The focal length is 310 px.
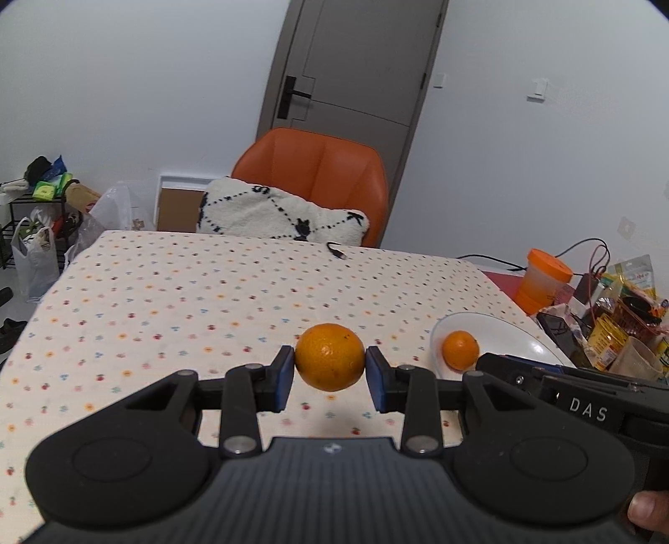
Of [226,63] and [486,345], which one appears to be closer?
[486,345]

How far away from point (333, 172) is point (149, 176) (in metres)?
1.115

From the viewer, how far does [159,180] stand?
1.414 meters

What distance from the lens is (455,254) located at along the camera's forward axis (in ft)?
4.453

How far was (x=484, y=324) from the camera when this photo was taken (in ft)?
1.174

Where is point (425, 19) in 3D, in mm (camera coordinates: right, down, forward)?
(551, -1526, 1291)

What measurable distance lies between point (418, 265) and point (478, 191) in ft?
2.950

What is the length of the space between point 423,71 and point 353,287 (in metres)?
1.694

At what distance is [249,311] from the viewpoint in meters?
0.332

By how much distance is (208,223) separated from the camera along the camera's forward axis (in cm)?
79.5

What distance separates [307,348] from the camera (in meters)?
0.147

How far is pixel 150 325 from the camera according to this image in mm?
268

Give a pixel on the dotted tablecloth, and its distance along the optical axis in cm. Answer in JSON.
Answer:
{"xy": [188, 293], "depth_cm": 33.0}

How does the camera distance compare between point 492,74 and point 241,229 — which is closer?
point 241,229

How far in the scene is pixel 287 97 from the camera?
139.8 cm

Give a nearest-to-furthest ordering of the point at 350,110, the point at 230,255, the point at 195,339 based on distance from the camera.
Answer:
the point at 195,339
the point at 230,255
the point at 350,110

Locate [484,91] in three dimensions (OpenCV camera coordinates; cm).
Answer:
(70.3, -87.0, 112.0)

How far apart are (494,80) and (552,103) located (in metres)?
0.365
